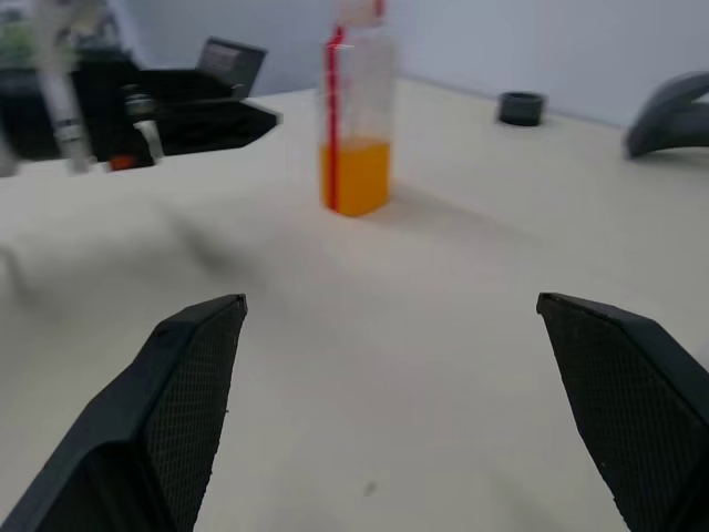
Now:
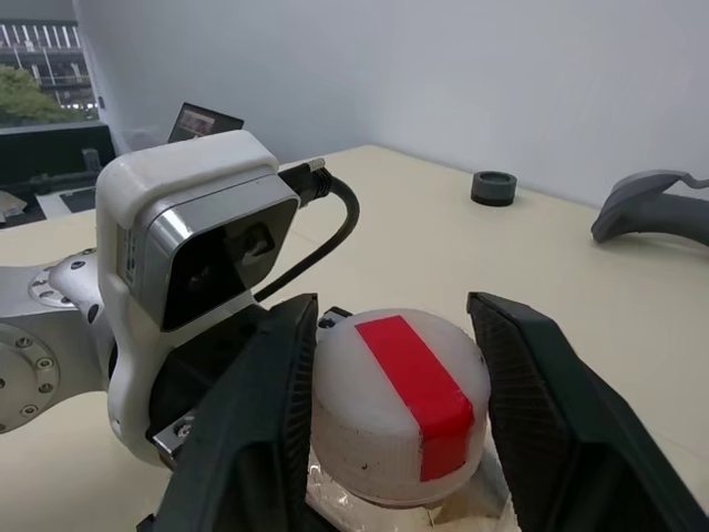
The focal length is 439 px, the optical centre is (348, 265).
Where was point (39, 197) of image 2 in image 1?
hidden
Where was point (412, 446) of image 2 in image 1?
moved
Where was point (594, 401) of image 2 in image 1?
on the gripper
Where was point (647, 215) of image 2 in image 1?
[680, 124]
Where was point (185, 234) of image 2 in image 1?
out of view
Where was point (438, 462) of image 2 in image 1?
moved
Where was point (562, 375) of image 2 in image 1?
on the gripper
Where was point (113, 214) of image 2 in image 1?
moved
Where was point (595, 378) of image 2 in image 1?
on the gripper
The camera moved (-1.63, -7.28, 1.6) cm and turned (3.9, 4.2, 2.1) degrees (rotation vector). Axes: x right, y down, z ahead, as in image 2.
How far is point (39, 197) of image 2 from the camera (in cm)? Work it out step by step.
Same point in image 1: hidden, so can't triangulate
Estimated depth: about 89.2 cm
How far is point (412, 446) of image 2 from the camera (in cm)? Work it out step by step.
Same point in image 1: it moved, so can't triangulate
Estimated depth: about 7.8 cm
